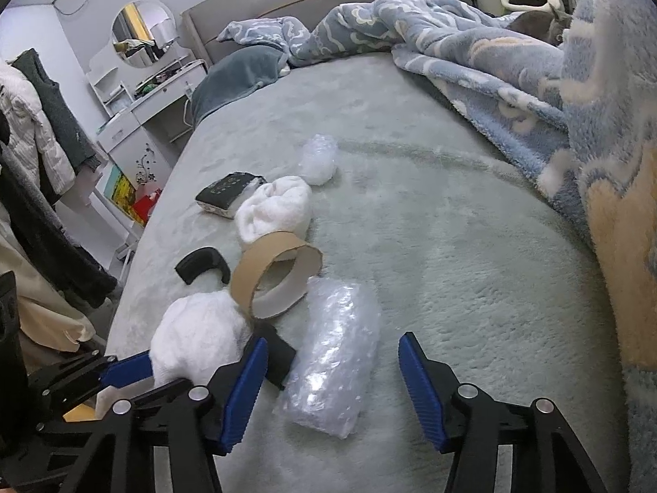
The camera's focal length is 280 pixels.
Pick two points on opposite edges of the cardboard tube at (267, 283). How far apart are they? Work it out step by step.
Real size ≈ 4.9 cm
Endpoints: (248, 313), (297, 238)
Size in pixels = √((297 - 248)² + (313 - 238)²) = 90 px
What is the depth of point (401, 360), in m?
0.110
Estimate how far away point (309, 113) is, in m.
0.394
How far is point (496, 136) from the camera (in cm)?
19.2
